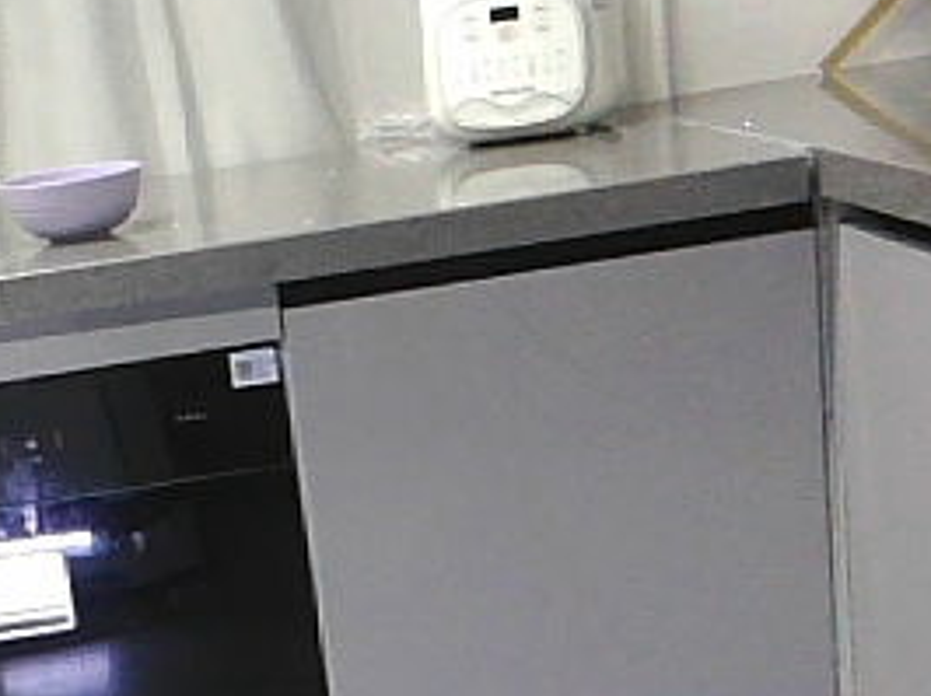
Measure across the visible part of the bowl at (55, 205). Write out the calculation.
Physical span: about 11.3 cm
Edge pixels: (9, 211), (138, 197)
Apparent span = sqrt((138 - 9)^2 + (211 - 197)^2) = 130 px
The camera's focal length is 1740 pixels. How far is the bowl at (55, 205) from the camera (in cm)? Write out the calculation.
Distance from the camera = focal length * physical span / apparent span = 1740 * 11.3 / 130 = 151.2 cm
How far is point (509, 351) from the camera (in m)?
1.471
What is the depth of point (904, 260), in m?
1.307
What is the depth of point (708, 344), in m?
1.480
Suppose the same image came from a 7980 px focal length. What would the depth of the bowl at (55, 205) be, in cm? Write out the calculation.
Distance from the camera = focal length * physical span / apparent span = 7980 * 11.3 / 130 = 693.6 cm
